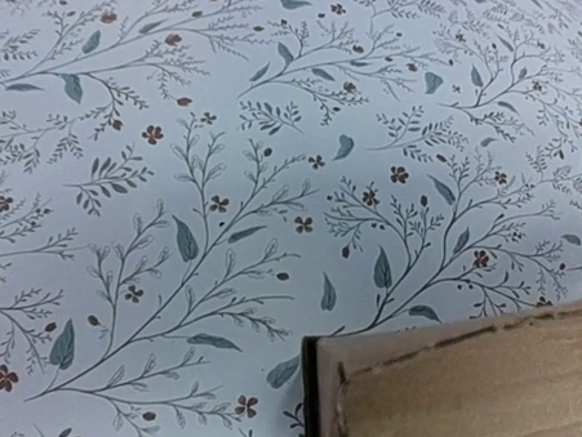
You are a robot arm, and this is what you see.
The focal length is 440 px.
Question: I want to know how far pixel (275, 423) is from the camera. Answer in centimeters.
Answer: 25.8 cm

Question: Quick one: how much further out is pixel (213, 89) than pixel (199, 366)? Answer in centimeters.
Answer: 8.7 cm

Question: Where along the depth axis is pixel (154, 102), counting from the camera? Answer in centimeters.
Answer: 34.0 cm

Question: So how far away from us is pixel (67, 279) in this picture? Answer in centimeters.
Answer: 27.3 cm

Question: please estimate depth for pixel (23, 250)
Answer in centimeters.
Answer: 27.5 cm

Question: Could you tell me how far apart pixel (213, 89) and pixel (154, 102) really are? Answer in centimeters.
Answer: 5.0 cm

